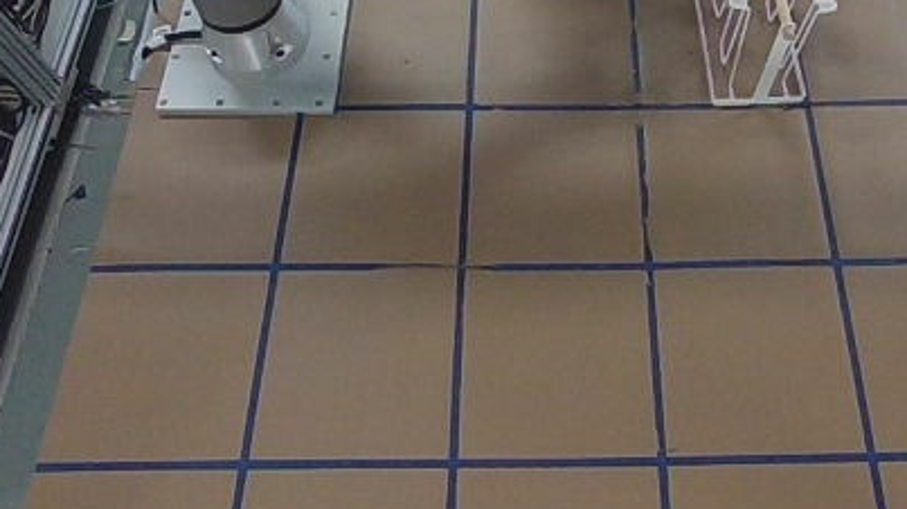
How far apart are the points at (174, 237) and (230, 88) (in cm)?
22.7
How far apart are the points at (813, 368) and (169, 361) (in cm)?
77.6
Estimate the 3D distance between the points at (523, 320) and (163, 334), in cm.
44.3
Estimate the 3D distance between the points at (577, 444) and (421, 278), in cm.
28.0
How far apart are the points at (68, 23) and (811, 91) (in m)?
1.827
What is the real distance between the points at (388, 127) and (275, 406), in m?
0.394
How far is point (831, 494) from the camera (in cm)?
92.4
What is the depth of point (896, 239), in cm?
107.2
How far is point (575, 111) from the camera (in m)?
1.178
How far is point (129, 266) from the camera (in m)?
1.062
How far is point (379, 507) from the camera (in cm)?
92.4
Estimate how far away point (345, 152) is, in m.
1.147
